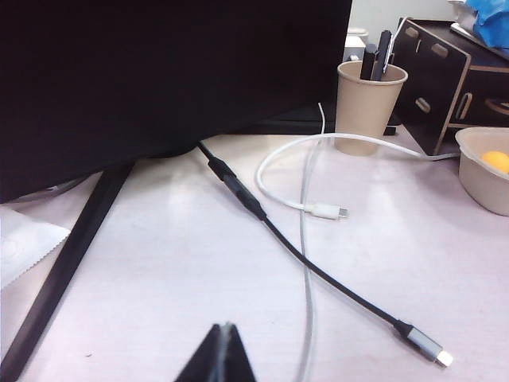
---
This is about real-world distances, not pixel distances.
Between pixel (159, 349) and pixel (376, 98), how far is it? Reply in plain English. Looks like 31.3 cm.
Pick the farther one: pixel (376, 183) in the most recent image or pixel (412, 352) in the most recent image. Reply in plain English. The farther one is pixel (376, 183) in the most recent image.
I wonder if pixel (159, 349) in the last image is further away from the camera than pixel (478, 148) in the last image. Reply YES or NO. NO
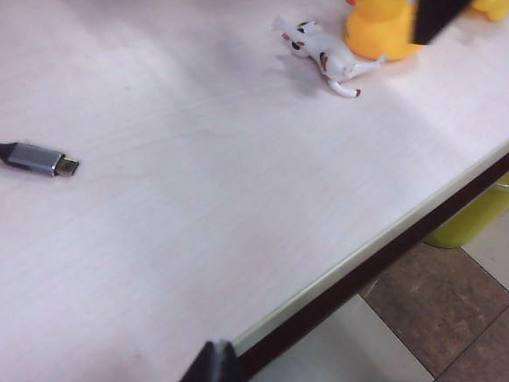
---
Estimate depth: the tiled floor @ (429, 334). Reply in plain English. It's 86.5 cm away.
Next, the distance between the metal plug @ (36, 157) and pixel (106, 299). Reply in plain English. 7.3 cm or so.
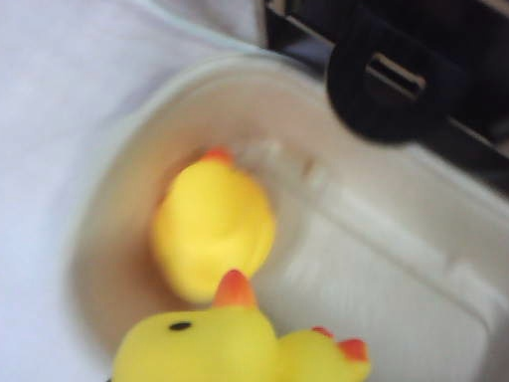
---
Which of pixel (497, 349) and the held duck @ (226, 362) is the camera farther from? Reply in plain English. That would be pixel (497, 349).
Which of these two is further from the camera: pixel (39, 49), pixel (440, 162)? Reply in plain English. Pixel (39, 49).
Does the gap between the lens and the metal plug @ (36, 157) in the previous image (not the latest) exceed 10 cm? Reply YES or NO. YES
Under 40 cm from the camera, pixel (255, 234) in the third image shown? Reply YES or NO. YES
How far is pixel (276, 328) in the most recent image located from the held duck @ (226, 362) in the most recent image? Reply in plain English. ~11.8 cm
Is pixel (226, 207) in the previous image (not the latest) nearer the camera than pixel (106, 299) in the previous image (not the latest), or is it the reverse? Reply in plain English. Pixel (106, 299) in the previous image (not the latest) is nearer.
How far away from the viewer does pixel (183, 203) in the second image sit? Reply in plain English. 17.3 cm.
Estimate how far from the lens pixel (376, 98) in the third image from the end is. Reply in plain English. I'd estimate 38.3 cm.
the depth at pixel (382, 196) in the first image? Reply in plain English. The depth is 36.5 cm.
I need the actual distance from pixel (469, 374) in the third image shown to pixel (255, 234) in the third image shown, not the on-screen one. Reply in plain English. That's roughly 10.6 cm.
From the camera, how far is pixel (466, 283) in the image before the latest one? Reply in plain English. The camera is 93.6 cm from pixel (466, 283) in the image before the latest one.
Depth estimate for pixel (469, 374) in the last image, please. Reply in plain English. It's about 18.3 cm away.
